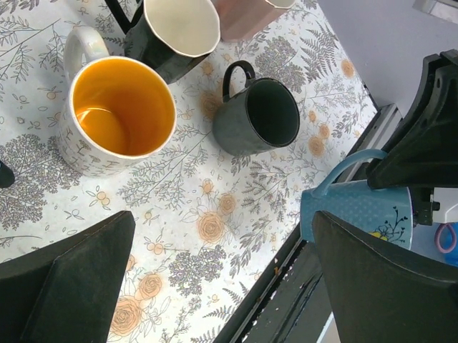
[request] Determine whether the gripper fingers lie to the left or right of the black mug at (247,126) in image coordinates.
[A] left [B] right
[reply] [A]
[request] The handle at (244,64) must be brought in line with the gripper. Does it move left or right in the image?
[A] left [B] right
[reply] [A]
[request] In screen terms, is the black mug up or down from the handle?
[A] down [B] up
[reply] [A]
